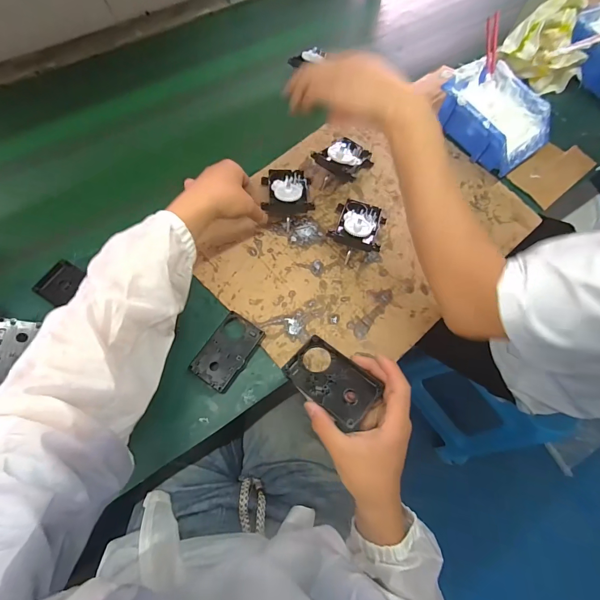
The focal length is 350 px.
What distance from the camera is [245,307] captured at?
515mm

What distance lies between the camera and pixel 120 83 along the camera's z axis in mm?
731

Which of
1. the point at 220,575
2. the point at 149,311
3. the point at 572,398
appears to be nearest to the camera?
the point at 149,311

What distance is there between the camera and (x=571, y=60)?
2.323ft

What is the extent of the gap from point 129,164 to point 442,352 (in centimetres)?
83.1

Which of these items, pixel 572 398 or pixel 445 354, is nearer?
pixel 572 398

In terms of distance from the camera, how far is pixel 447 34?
76.8 centimetres

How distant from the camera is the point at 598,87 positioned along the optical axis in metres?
0.73

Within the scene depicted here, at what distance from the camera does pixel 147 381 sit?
0.37m

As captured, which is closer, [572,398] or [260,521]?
[260,521]

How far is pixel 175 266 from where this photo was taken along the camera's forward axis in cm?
37.8

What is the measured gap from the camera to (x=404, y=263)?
21.91 inches

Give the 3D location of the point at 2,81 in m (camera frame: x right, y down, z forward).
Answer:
(-0.561, -0.412, 0.655)

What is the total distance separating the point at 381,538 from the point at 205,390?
0.27 meters

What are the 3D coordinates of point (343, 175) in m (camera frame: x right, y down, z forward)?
(0.072, -0.208, 0.577)

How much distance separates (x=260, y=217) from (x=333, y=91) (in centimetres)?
18.5

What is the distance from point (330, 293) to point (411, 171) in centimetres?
21.3

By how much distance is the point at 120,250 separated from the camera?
35.9 centimetres

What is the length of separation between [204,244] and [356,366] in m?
0.31

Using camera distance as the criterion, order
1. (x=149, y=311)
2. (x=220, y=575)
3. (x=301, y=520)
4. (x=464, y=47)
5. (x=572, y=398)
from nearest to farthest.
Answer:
1. (x=149, y=311)
2. (x=220, y=575)
3. (x=301, y=520)
4. (x=572, y=398)
5. (x=464, y=47)

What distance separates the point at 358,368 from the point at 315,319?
0.14 meters

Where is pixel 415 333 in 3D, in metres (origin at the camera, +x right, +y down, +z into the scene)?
(0.174, 0.051, 0.523)

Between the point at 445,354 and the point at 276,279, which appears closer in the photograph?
the point at 276,279
